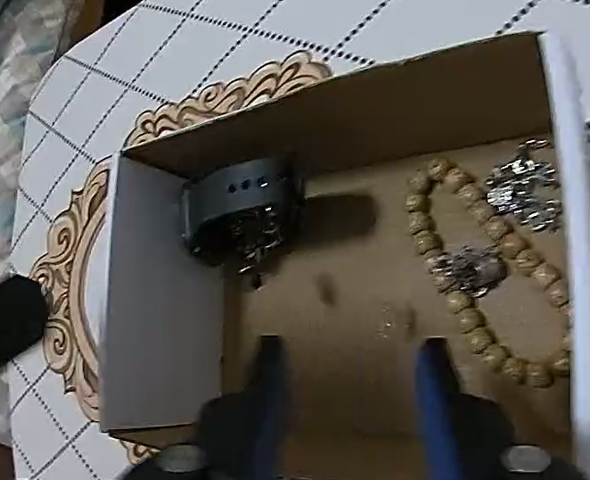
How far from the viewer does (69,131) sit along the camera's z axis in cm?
39.2

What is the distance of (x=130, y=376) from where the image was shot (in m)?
0.216

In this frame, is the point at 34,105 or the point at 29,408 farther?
the point at 34,105

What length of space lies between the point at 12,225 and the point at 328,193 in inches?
13.52

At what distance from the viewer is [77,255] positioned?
1.168 feet

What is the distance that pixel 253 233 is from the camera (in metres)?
0.246

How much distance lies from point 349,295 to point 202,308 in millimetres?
71

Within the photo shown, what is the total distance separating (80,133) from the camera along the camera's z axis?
380mm

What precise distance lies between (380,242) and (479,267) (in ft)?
0.149

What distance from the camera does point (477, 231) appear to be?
20.0 cm

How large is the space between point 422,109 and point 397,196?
0.168 feet

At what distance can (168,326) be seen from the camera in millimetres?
237

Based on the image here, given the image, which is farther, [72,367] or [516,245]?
[72,367]

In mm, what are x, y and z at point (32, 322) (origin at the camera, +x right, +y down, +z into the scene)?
(-66, 21, 127)

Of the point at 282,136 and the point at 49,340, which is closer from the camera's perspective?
the point at 282,136

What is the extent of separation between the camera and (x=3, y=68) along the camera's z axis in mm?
479

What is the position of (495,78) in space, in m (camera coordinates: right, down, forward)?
(0.061, -0.050, 0.155)

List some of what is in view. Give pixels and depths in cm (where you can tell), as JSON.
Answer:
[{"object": "box", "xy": [159, 304], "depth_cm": 23.4}, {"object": "bead bracelet", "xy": [470, 320]}, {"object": "watch band", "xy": [235, 197]}]
